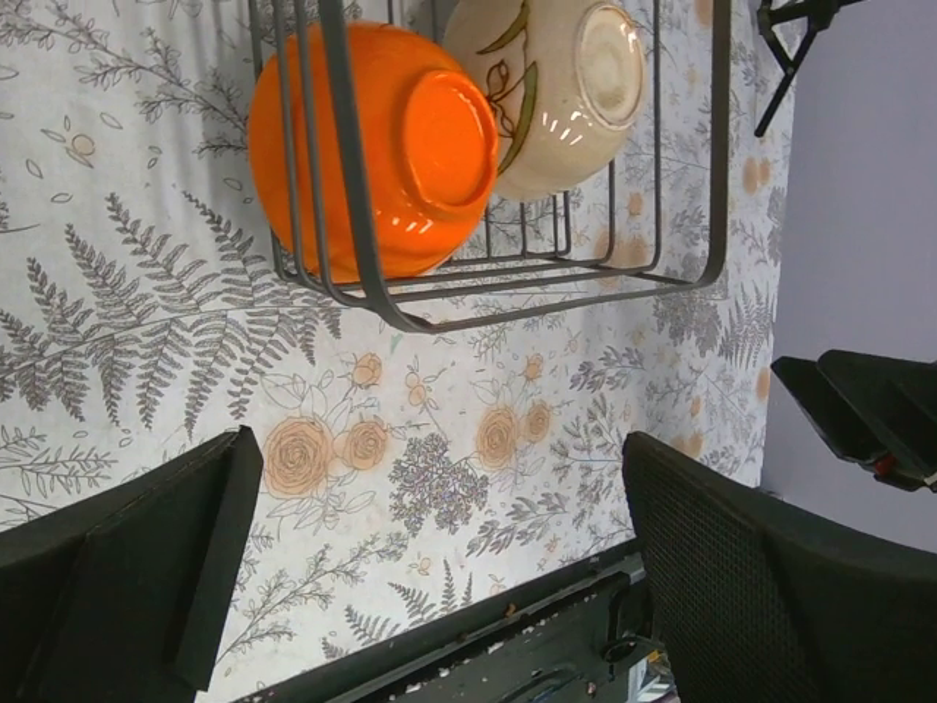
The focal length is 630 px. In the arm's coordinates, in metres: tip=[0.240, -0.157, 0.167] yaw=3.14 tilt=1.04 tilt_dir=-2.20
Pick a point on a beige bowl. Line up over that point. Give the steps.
Beige bowl: at (548, 51)
Spot straight below the gripper: (174, 376)
Error right in the picture ≈ 0.143 m
Error up in the picture ≈ 0.144 m
Picture right, in the arm's axes = (cos(yaw), sin(yaw)) = (cos(3.14), sin(3.14)) = (-1.000, 0.002)
Picture up, in the arm's axes = (-sin(yaw), cos(yaw)) = (-0.002, -1.000)
Move = error right × picture right + error up × picture up = 0.143 × (-1.000, 0.002) + 0.144 × (-0.002, -1.000) = (-0.143, -0.144) m
Goal = tip + move = (0.240, -0.157) + (-0.143, -0.144) = (0.097, -0.301) m
Length of the move = √((-0.143)² + (-0.144)²) = 0.203 m
Lined up to begin with (within 0.02 m)? 0.203 ≥ 0.02, so no
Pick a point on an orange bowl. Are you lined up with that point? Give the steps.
Orange bowl: at (426, 117)
Spot straight below the gripper: (174, 376)
Error right in the picture ≈ 0.068 m
Error up in the picture ≈ 0.101 m
Picture right, in the arm's axes = (cos(yaw), sin(yaw)) = (cos(3.14), sin(3.14)) = (-1.000, 0.002)
Picture up, in the arm's axes = (-sin(yaw), cos(yaw)) = (-0.002, -1.000)
Move = error right × picture right + error up × picture up = 0.068 × (-1.000, 0.002) + 0.101 × (-0.002, -1.000) = (-0.068, -0.101) m
Goal = tip + move = (0.240, -0.157) + (-0.068, -0.101) = (0.172, -0.258) m
Length of the move = √((-0.068)² + (-0.101)²) = 0.122 m
Lined up (within 0.02 m)? 0.122 ≥ 0.02, so no
